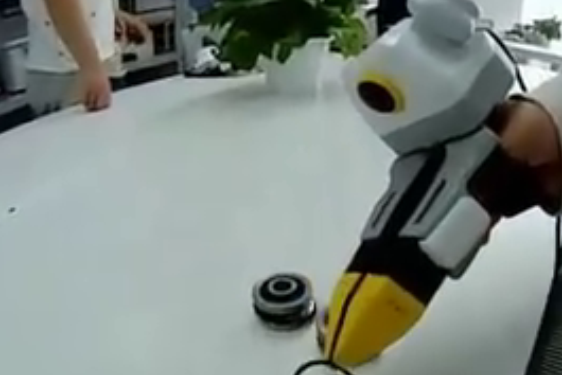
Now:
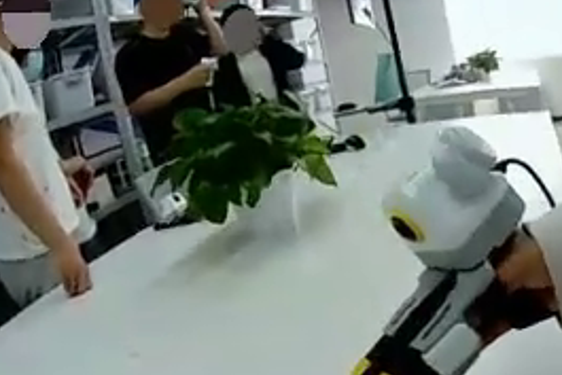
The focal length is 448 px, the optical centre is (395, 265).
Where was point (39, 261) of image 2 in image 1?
[67, 78]
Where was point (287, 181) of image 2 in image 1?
[319, 49]
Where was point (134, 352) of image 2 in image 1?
[130, 153]
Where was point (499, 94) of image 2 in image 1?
[554, 60]
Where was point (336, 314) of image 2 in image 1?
[325, 155]
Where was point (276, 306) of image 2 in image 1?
[274, 140]
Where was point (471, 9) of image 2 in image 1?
out of view
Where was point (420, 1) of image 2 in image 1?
out of view
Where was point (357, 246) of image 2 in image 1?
hidden
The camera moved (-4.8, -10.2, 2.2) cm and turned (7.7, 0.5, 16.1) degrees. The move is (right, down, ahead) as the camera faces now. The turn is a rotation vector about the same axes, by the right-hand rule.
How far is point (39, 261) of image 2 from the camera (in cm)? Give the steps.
Match in image 1: (67, 78)
Lens distortion: too large to triangulate
Estimated depth ≈ 88.7 cm
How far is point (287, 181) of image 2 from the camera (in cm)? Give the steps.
Match in image 1: (319, 49)
Lens distortion: too large to triangulate
Estimated depth ≈ 88.8 cm
